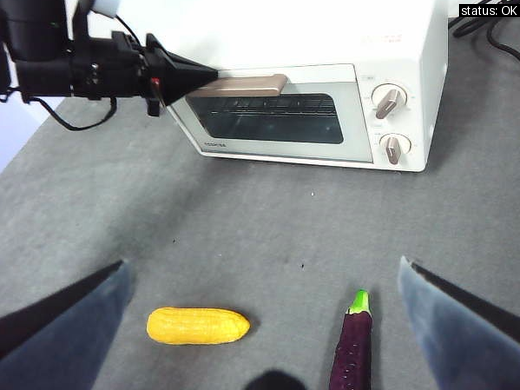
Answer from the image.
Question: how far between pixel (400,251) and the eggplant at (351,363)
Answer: The distance is about 15.3 centimetres.

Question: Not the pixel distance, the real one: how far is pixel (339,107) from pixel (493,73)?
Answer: 29.9 centimetres or so.

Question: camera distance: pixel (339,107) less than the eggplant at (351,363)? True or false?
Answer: False.

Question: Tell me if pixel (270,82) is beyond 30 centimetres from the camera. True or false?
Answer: True.

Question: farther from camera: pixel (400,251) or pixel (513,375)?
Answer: Farther: pixel (400,251)

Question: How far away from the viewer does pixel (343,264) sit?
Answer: Close to 48.9 centimetres.

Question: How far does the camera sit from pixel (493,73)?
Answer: About 58.6 centimetres.

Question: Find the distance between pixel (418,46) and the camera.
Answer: About 37.6 centimetres.

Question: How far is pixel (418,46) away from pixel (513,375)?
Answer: About 36.0 centimetres apart.

